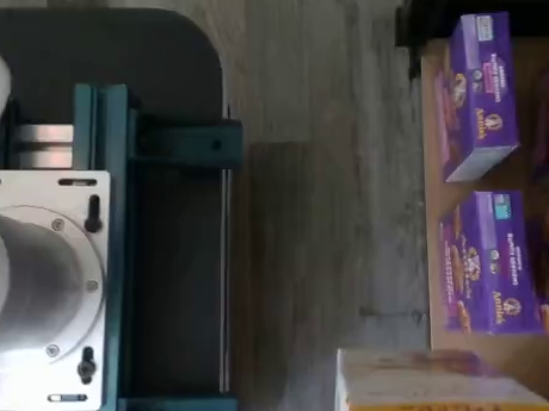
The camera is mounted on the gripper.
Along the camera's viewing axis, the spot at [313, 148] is 995mm out.
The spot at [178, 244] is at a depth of 648mm.
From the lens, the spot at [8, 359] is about 554mm away.
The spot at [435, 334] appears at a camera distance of 875mm.
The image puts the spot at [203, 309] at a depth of 639mm.
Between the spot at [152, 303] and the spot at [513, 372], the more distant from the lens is the spot at [513, 372].
